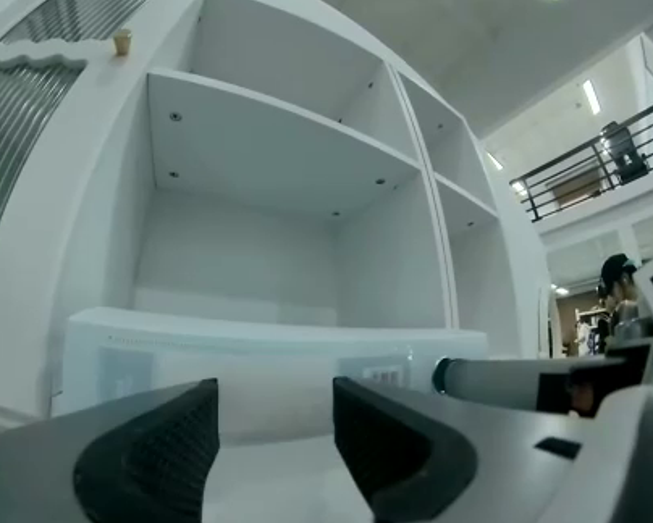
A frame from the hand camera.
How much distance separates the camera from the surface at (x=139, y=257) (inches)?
12.9 inches
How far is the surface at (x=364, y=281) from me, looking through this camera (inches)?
18.1 inches
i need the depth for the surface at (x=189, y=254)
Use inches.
14.9 inches
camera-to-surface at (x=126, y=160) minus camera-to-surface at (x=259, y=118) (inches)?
-2.9 inches
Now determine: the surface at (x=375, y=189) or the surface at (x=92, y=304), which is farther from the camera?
the surface at (x=375, y=189)
